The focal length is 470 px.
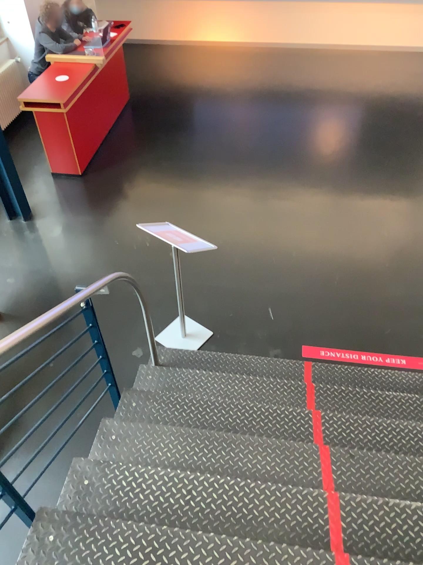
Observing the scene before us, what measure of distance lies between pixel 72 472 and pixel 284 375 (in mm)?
1529

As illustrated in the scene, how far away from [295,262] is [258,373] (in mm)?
1410

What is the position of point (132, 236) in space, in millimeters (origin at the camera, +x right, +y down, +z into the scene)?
(-758, -390, 4527)

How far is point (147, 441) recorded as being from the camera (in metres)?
2.34

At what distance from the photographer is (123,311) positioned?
380 centimetres

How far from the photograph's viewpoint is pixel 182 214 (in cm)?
470

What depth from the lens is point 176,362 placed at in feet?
10.7

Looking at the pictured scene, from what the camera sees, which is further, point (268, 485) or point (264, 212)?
point (264, 212)

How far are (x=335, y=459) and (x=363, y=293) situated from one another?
197cm

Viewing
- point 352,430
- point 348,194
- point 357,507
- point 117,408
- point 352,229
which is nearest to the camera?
point 357,507

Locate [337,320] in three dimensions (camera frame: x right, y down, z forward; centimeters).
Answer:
(101, 35, 375)

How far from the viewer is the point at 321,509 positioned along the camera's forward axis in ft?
6.20

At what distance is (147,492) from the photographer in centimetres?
198

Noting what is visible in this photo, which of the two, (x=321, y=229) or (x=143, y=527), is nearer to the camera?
(x=143, y=527)

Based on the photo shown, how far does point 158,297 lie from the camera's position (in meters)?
4.02

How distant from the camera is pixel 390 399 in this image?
9.30ft

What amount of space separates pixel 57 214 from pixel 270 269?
2.30m

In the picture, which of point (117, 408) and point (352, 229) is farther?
point (352, 229)

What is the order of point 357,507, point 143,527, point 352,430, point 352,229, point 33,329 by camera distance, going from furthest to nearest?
point 352,229
point 352,430
point 357,507
point 143,527
point 33,329

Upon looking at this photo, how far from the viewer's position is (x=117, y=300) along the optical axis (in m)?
3.82

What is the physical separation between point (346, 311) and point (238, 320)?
0.88m

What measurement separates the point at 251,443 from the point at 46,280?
259 cm

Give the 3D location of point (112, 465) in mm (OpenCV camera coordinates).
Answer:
(-451, 867, 2148)
